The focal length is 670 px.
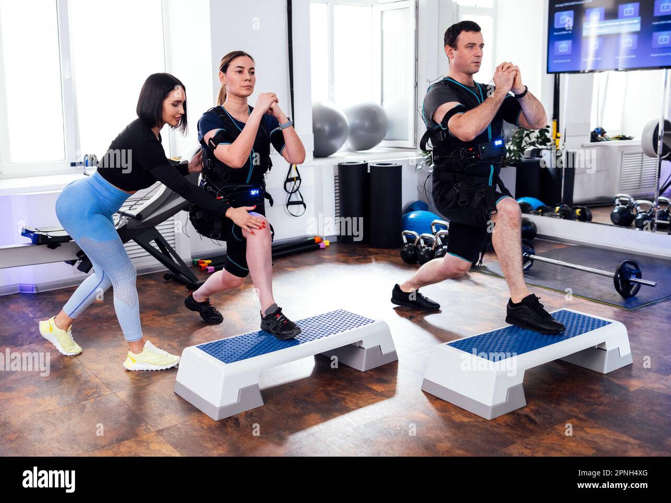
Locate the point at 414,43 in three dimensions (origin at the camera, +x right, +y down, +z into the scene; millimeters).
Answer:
(872, -2285, 7344)

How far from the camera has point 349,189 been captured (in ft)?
21.1

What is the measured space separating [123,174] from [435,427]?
1.80 metres

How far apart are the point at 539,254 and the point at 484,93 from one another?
2.76 m

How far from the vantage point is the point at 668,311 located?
169 inches

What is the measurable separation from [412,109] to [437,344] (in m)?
4.36

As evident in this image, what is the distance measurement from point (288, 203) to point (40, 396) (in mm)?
3463

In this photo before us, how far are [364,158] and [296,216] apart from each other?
123 cm

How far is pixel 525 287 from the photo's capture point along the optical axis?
3.33 metres

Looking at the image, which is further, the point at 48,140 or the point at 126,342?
the point at 48,140

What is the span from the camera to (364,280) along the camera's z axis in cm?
522

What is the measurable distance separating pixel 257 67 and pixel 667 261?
3.89 m

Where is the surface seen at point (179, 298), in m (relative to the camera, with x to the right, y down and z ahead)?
(-1.11, 0.34, 4.76)

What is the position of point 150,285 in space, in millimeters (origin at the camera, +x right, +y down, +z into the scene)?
(-1420, 262, 5128)

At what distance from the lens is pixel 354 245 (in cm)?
648

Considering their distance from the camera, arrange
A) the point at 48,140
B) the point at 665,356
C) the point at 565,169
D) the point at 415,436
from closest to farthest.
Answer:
the point at 415,436 < the point at 665,356 < the point at 48,140 < the point at 565,169

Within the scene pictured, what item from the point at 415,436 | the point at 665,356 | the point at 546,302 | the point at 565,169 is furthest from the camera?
the point at 565,169

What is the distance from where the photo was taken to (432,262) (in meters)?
4.09

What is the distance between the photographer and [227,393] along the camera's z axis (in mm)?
2875

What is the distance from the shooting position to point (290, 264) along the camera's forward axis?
578cm

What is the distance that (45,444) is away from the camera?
267 cm

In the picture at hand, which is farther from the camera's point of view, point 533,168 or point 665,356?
point 533,168

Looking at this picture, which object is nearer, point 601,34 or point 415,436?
point 415,436
